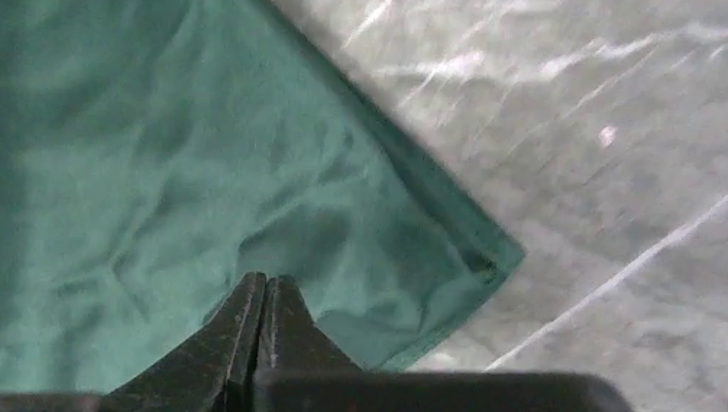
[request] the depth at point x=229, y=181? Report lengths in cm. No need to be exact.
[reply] ~20 cm.
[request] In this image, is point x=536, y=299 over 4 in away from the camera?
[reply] Yes.
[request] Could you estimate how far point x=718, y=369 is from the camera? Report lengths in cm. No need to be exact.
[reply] ~19 cm.
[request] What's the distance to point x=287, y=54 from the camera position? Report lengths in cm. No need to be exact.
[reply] ~20 cm.
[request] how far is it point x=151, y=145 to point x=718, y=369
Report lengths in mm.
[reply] ~185 mm.
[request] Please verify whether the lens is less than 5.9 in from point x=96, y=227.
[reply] No.
